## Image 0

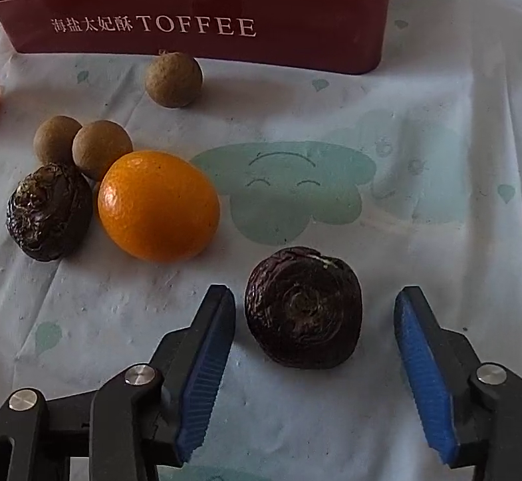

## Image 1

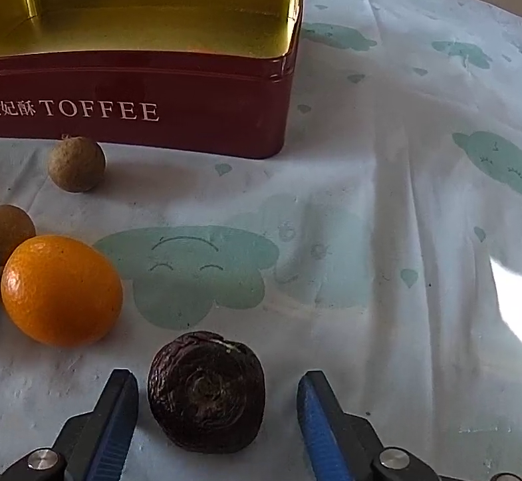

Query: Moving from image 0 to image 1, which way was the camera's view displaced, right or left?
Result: right
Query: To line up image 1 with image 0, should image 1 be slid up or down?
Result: up
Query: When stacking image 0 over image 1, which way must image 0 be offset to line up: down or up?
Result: down
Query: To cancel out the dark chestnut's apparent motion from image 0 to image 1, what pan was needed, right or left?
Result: left
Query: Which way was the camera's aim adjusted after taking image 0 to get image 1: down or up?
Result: up
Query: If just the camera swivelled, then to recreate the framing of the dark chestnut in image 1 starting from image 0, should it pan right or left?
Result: right
